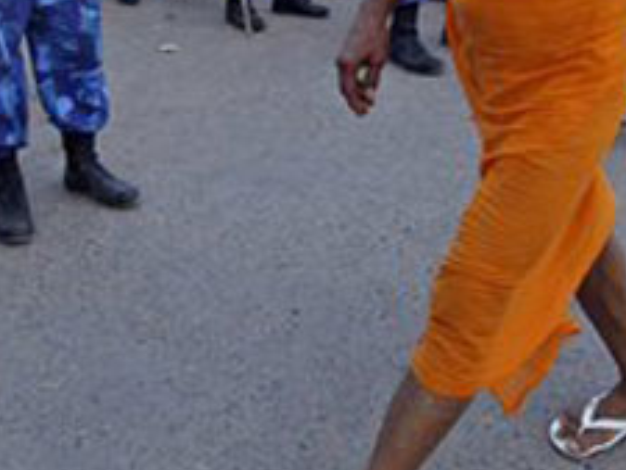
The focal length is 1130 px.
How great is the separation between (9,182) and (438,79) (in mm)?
2469

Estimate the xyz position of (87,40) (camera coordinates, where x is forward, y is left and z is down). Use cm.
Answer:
(365, 74, -64)

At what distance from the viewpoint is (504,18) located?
83.8 inches

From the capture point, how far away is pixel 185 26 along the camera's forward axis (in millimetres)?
6446

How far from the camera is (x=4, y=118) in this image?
3.62 m

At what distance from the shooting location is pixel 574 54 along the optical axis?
2108mm

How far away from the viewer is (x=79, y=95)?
12.4ft

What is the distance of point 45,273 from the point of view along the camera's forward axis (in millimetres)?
3492

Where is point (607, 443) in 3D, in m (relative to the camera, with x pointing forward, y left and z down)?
(2.78, -0.64, 0.45)

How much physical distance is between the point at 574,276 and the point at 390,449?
49cm

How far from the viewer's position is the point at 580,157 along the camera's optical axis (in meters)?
2.14

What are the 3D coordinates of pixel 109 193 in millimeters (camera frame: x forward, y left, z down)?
(3952, 712, -144)

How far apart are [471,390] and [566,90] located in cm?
56

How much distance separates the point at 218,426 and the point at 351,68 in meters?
0.96

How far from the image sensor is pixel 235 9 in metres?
6.50

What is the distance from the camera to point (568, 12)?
2076mm
